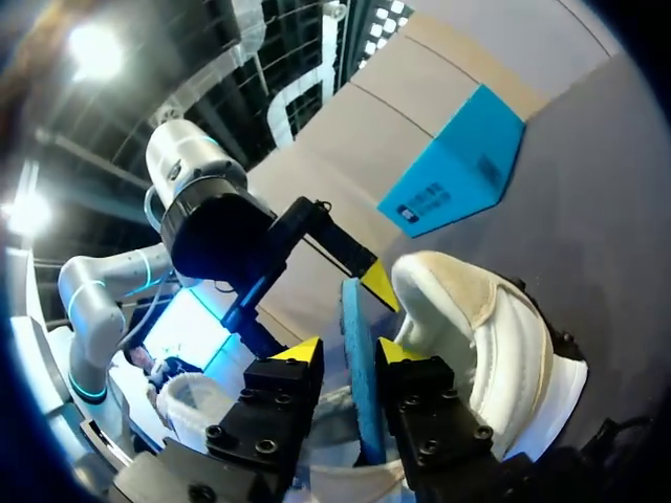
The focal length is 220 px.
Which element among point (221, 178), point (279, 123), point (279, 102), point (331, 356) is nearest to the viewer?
point (221, 178)

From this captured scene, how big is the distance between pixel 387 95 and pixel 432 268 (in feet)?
6.973

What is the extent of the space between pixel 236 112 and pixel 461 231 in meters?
5.822

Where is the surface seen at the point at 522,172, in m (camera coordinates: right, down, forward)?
(0.276, -0.137, 0.254)

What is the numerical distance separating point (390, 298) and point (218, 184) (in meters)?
0.135

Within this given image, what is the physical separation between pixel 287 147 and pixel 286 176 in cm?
33.7

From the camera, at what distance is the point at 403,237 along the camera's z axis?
75.2 centimetres

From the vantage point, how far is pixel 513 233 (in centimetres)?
20.9

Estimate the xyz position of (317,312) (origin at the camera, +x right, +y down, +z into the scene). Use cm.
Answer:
(-27.0, 44.4, 173.1)

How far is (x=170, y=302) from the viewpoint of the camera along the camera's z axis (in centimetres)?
151.0

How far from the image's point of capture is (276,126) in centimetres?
494.1

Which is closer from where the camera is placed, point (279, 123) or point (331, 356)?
point (331, 356)

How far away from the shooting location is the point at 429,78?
142.7cm

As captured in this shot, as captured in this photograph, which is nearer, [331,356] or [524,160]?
[524,160]

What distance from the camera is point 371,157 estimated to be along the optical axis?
69.20 inches

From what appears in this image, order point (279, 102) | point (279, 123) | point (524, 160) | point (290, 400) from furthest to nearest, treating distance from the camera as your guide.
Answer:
1. point (279, 123)
2. point (279, 102)
3. point (524, 160)
4. point (290, 400)

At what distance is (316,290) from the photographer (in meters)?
1.675

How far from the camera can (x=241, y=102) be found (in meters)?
3.835

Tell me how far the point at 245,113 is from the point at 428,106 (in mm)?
4742

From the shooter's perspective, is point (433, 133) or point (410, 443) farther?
point (433, 133)

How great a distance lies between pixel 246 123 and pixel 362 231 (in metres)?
4.994

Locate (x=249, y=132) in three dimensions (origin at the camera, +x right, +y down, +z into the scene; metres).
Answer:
(-2.641, -3.259, 4.633)

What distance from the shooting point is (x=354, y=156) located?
176.8cm
